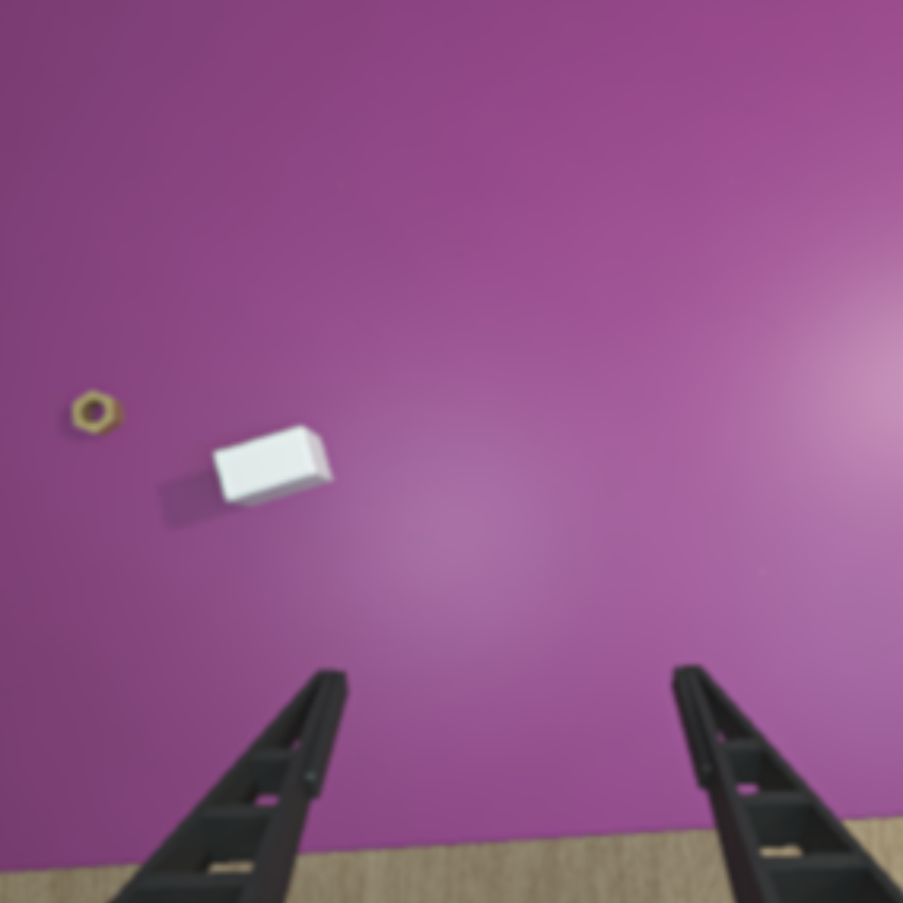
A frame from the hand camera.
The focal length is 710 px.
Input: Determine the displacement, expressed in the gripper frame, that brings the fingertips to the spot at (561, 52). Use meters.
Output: right 0.027, then up 0.123, then forward 0.290
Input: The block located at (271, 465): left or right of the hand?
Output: left
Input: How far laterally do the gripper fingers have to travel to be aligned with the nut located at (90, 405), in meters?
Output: left 0.182
